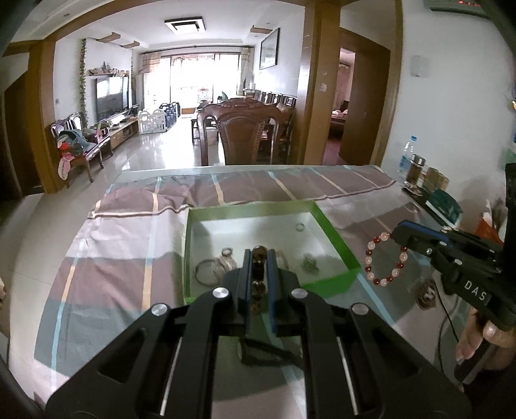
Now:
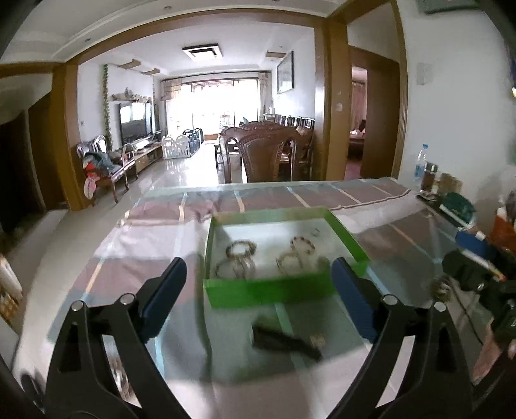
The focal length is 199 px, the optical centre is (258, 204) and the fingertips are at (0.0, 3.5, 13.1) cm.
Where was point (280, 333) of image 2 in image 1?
[268, 344]
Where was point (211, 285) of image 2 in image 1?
[191, 293]
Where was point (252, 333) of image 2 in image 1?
[239, 347]
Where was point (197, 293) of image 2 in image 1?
[176, 300]
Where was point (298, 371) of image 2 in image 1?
[290, 385]
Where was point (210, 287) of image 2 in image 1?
[191, 295]
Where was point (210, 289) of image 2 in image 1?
[191, 297]
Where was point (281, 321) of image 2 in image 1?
[268, 331]
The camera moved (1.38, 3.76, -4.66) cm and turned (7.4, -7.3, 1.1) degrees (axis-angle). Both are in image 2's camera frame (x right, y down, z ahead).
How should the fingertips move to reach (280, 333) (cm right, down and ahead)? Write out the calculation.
In image 1: (268, 344)
Lens distortion: too large to triangulate
Depth ~ 23.8 cm
Right of the camera ~ 3.2 cm
Down from the camera ~ 18.4 cm
From the fingertips = (right, down, depth) - fingertips = (3.2, 18.4, 23.8) - (0.0, 3.5, 13.1) = (3.2, 14.9, 10.7) cm
Between the fingers? no
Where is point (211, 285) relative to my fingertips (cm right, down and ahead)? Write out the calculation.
In image 1: (191, 293)
Lens distortion: too large to triangulate
Depth ~ 25.9 cm
Right of the camera ~ -6.6 cm
Down from the camera ~ 11.5 cm
From the fingertips = (right, down, depth) - fingertips = (-6.6, 11.5, 25.9) - (0.0, 3.5, 13.1) = (-6.6, 8.0, 12.8) cm
Between the fingers? no
